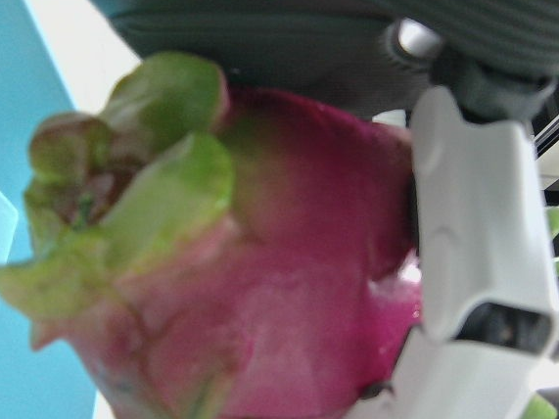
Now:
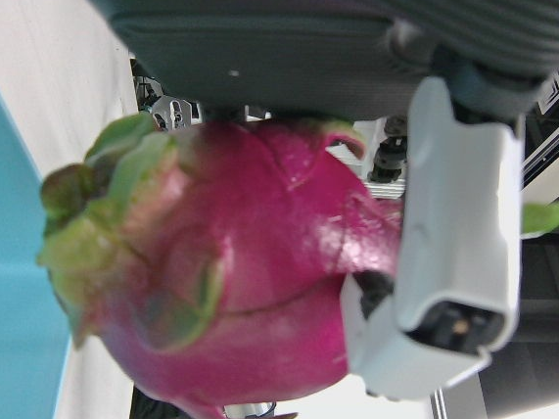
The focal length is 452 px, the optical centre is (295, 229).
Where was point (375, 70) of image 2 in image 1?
on the gripper
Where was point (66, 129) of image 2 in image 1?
hidden
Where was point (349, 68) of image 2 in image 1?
on the gripper
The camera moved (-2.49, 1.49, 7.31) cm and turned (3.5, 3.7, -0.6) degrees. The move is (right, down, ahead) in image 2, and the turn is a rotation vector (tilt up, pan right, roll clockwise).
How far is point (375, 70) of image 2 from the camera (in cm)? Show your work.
Same point in image 1: it moves with the camera, so can't triangulate
Estimated depth ≈ 8.8 cm
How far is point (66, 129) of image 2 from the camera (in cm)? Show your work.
Same point in image 1: hidden, so can't triangulate
Estimated depth ≈ 61.1 cm
